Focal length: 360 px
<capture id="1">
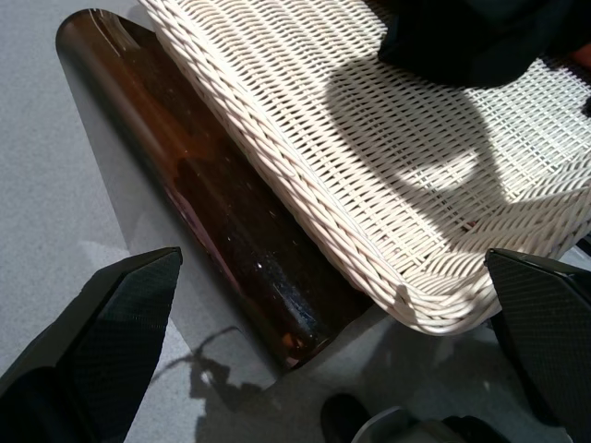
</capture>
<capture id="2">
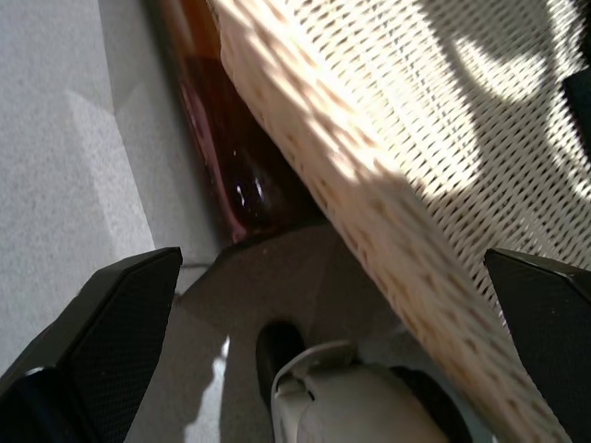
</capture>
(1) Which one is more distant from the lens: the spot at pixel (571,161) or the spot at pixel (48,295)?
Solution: The spot at pixel (48,295).
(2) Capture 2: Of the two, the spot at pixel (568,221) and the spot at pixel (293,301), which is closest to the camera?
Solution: The spot at pixel (568,221).
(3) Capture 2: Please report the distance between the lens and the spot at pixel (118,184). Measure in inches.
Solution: Roughly 19.1 in.
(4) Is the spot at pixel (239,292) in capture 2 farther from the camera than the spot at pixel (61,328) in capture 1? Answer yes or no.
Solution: Yes.
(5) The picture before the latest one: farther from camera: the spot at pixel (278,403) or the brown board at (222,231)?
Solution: The spot at pixel (278,403).
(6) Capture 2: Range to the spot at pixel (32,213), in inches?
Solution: Roughly 17.8 in.
